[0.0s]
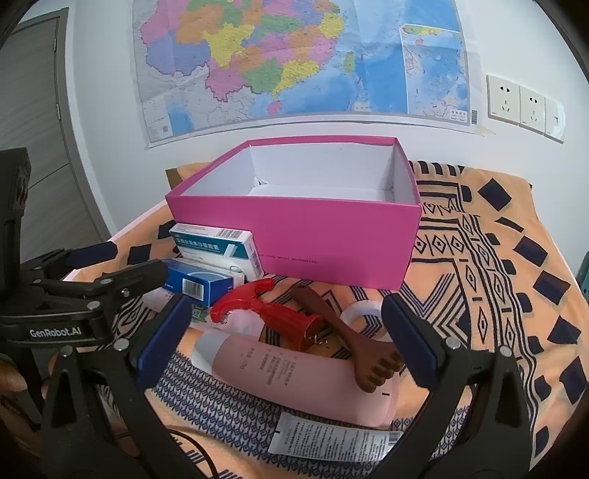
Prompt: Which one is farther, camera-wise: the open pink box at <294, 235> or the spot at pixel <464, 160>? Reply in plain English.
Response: The spot at pixel <464, 160>, I'd say.

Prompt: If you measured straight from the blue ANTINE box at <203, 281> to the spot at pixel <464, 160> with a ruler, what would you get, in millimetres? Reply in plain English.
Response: It's about 479 mm.

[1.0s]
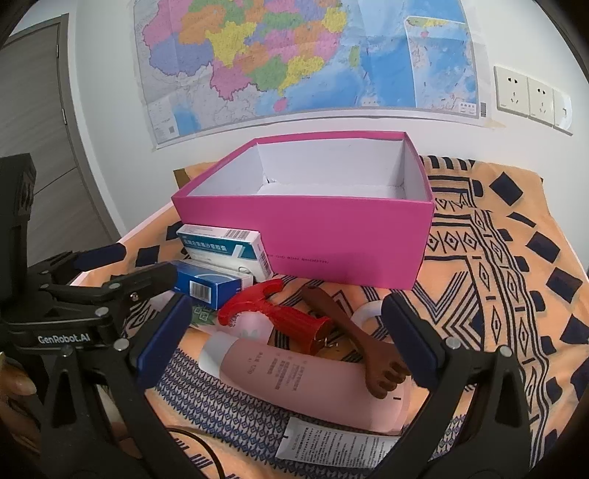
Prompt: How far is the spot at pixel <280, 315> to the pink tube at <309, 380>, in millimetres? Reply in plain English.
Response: Just about 68 mm.

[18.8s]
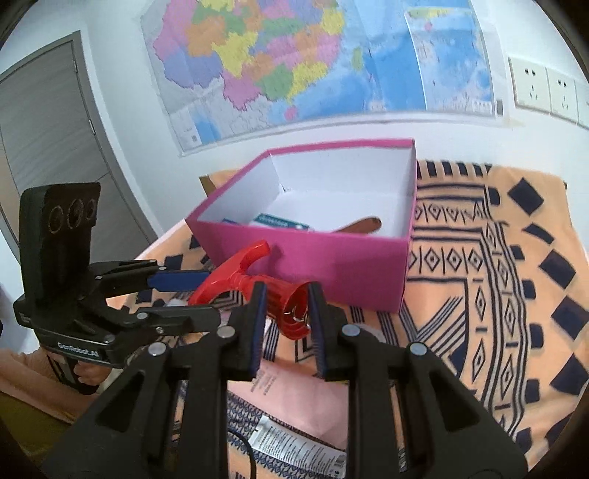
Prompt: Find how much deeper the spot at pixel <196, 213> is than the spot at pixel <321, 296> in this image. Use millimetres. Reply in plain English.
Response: By about 220 mm.

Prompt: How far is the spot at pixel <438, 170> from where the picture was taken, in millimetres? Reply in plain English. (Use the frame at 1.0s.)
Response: Estimated at 324 mm.

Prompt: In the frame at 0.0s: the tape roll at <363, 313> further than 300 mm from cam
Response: No.

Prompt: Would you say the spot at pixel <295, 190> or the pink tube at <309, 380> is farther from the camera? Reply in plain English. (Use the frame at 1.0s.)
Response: The spot at pixel <295, 190>, it's more distant.

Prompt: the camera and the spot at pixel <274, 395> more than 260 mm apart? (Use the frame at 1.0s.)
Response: No.

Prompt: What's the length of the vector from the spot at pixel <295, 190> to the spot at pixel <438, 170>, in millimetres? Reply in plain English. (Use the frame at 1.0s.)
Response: approx 273 mm

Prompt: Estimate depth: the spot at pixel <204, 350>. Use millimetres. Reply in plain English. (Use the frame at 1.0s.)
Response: Roughly 159 mm from the viewpoint.

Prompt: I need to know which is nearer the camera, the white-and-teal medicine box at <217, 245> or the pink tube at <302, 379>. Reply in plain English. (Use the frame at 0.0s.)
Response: The pink tube is closest.

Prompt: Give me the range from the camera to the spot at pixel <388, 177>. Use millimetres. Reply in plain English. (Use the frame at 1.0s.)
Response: I'd say 371 mm.

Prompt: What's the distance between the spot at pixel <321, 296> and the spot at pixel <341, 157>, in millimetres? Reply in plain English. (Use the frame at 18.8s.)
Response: I'd say 329 mm.

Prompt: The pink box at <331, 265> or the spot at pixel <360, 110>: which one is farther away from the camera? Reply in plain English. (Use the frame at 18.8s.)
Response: It's the spot at pixel <360, 110>.

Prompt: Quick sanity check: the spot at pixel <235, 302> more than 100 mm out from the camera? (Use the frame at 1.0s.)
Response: Yes.

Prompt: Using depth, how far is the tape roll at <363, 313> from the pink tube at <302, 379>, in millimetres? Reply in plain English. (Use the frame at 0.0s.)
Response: Close to 93 mm.

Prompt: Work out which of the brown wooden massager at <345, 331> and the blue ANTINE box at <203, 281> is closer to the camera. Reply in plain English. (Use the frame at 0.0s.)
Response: That's the brown wooden massager.

